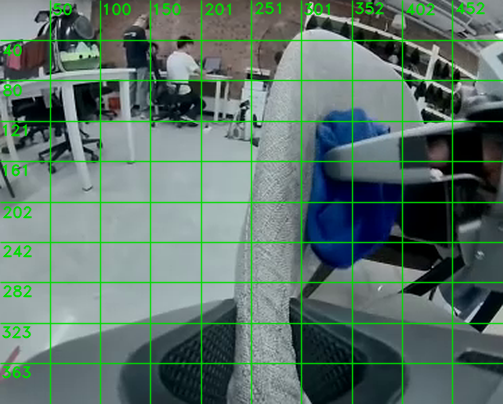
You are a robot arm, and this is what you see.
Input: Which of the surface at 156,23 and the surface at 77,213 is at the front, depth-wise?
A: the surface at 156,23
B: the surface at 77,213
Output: B
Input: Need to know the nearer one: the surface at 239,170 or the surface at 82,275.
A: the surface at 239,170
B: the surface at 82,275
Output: B
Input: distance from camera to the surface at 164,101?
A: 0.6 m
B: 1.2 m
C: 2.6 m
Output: C
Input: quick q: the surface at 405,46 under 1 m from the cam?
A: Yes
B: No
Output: B
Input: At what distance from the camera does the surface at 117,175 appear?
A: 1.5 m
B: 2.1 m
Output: A
